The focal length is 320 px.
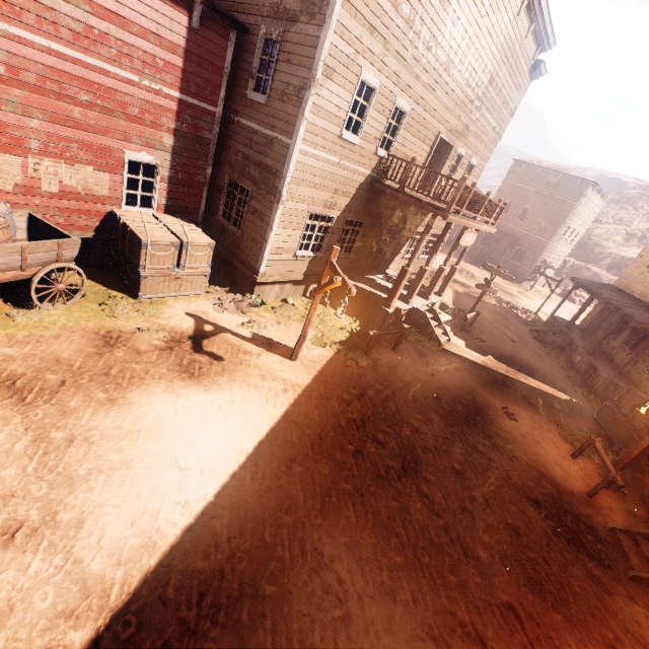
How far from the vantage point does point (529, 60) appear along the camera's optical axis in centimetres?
1501

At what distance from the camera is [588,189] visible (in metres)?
30.8

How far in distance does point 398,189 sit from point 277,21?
569cm

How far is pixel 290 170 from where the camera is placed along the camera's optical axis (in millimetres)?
9023

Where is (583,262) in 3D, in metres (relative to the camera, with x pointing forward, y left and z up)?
(49.91, -39.85, 9.59)

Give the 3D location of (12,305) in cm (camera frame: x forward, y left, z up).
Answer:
(707, 679, 41)

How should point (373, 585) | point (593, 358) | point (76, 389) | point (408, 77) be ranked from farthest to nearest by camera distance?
point (593, 358) → point (408, 77) → point (76, 389) → point (373, 585)

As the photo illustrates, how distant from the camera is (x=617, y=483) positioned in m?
8.07

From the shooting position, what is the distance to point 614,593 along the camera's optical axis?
6.34 m

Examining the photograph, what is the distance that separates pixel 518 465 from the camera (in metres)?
8.69

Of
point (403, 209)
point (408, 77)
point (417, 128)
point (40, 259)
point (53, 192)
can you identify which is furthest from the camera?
point (403, 209)

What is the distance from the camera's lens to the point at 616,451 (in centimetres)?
1105

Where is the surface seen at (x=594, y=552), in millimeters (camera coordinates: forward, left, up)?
(7066, -5885, -4958)

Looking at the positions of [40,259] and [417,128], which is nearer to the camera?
[40,259]

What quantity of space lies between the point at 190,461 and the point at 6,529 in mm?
2255

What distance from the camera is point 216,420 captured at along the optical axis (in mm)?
6461

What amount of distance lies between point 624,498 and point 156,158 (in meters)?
16.3

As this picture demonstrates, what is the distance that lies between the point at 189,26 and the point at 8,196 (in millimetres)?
5961

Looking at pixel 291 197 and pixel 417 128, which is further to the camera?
pixel 417 128

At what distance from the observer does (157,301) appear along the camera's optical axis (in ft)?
30.1

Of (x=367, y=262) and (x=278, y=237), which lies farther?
(x=367, y=262)

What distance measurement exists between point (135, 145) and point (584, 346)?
22772mm

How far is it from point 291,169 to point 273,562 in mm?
8875
